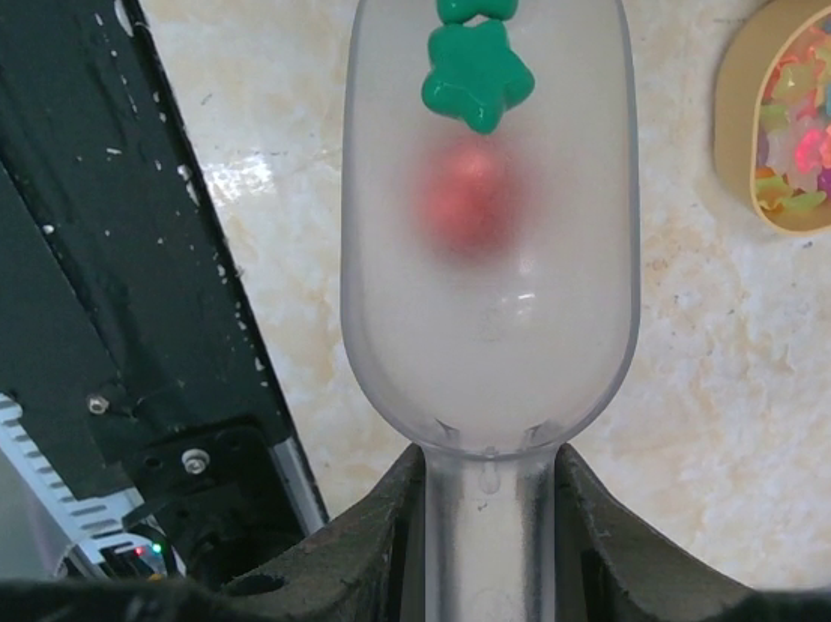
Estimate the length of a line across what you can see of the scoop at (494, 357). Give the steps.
True size ≈ 5.7 cm
Edge pixels: (349, 357), (630, 357)
Apparent size = 630 - 349 = 281 px
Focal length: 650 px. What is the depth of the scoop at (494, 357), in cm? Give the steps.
Depth = focal length · true size / apparent size = 650 · 5.7 / 281 = 13.2 cm
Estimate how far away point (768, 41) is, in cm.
26.6
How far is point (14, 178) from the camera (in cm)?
25.0
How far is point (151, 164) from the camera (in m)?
0.261
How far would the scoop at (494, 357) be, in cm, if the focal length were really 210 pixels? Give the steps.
Depth = focal length · true size / apparent size = 210 · 5.7 / 281 = 4.3 cm
